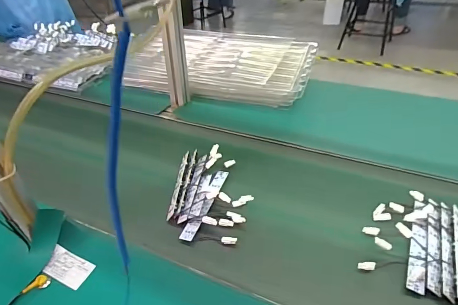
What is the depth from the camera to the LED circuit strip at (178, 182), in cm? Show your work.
Edge pixels: (187, 151), (169, 221)
Real size across the view ≈ 15.2 cm
Apparent size = √((187 − 169)² + (221 − 151)²) = 72 px
Focal length ≈ 340 px
Distance from the camera = focal length × real size / apparent size = 340 × 15.2 / 72 = 71.8 cm
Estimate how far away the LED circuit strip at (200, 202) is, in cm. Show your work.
Edge pixels: (218, 171), (183, 241)
Real size across the view ≈ 15.4 cm
Apparent size = √((218 − 183)² + (241 − 171)²) = 78 px
Distance from the camera = focal length × real size / apparent size = 340 × 15.4 / 78 = 67.1 cm
